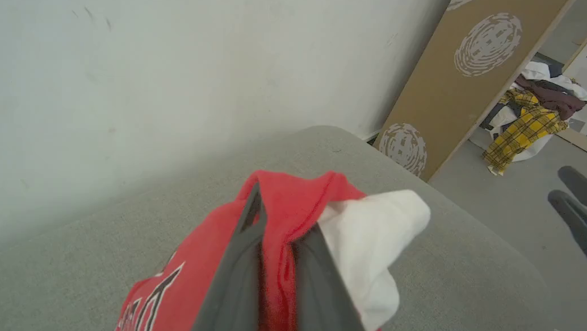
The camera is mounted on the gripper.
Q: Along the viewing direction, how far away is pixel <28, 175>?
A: About 36.2 centimetres.
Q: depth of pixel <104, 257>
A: About 30.3 centimetres.
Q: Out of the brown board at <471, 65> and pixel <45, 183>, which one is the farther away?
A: The brown board at <471, 65>.
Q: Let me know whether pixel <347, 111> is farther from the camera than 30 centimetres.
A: Yes.
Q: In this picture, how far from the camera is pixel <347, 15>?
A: About 52.6 centimetres.
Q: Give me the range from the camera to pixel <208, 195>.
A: About 40.3 centimetres.
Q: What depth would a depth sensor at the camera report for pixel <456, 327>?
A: About 34.4 centimetres.
